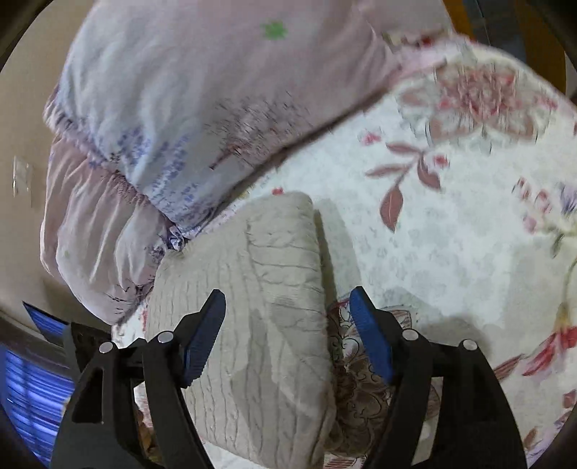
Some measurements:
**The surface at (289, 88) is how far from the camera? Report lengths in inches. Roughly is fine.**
7 in

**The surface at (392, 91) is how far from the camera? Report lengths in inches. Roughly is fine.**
8 in

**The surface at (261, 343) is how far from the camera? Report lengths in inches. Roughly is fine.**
5 in

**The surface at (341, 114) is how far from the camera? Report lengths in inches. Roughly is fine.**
9 in

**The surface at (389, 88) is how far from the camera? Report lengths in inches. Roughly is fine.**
8 in

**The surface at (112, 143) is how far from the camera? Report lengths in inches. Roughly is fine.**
8 in

